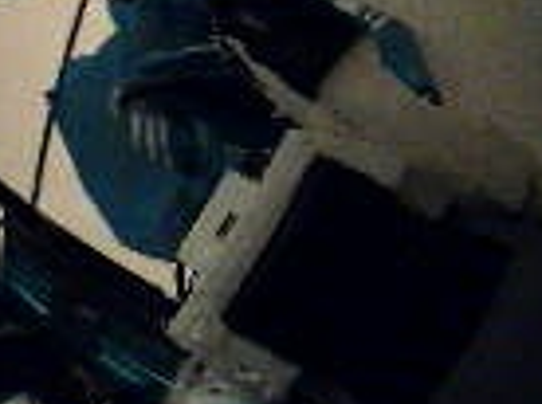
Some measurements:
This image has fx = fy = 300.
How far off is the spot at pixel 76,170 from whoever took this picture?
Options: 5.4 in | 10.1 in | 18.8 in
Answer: 10.1 in
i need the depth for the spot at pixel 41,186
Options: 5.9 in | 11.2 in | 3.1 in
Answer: 11.2 in
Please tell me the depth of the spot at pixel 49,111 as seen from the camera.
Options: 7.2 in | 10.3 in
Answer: 10.3 in
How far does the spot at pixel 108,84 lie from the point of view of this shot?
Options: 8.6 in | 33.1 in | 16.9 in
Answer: 8.6 in
